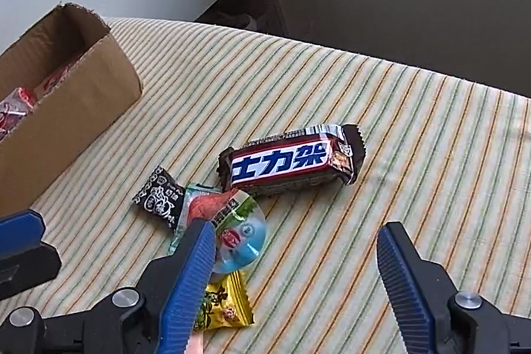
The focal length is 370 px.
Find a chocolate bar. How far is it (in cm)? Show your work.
Location: (292, 160)
Edge pixels: (218, 169), (364, 150)
Apparent size = sqrt((364 - 218)^2 + (169 - 150)^2) = 147 px
Physical size ≈ 8.0 cm
Depth = focal length * physical size / apparent size = 370 * 8.0 / 147 = 20.1 cm
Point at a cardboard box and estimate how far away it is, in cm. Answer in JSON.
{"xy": [100, 85], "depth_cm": 24.1}
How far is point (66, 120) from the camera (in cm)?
22.8
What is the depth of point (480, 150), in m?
0.182
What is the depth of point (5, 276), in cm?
10.9
